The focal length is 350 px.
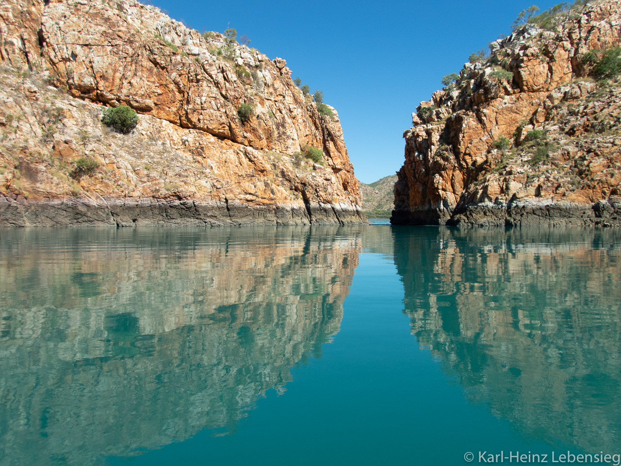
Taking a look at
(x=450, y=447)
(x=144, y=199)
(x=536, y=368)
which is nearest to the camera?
(x=450, y=447)

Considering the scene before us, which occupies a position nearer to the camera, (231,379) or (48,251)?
(231,379)

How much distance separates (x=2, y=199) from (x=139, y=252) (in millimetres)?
20532

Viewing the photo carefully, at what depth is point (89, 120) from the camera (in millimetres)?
33750

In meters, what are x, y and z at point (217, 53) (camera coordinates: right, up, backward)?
(-12.15, 23.45, -46.31)

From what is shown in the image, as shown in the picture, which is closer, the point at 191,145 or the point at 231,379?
the point at 231,379

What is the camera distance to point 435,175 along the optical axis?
46000 millimetres

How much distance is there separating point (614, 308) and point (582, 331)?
150cm

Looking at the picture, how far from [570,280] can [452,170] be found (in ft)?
133

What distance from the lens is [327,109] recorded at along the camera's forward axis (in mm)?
58906

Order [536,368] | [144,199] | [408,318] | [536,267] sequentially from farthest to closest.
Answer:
[144,199]
[536,267]
[408,318]
[536,368]

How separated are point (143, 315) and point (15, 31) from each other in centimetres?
4278

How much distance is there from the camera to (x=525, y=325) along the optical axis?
4680 millimetres

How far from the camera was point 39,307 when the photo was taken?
5285mm

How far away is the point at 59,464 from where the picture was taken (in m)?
2.21

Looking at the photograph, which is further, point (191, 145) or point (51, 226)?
point (191, 145)

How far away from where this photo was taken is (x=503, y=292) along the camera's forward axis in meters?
6.50

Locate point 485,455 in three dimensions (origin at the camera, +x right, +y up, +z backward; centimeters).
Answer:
(118, -150, -239)

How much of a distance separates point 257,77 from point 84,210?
97.1ft

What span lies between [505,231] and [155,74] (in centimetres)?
3780

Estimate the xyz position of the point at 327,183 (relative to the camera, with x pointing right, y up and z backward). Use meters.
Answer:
(2.34, 6.76, -48.12)

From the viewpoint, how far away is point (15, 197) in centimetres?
2570

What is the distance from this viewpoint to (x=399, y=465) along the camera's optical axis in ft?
7.30
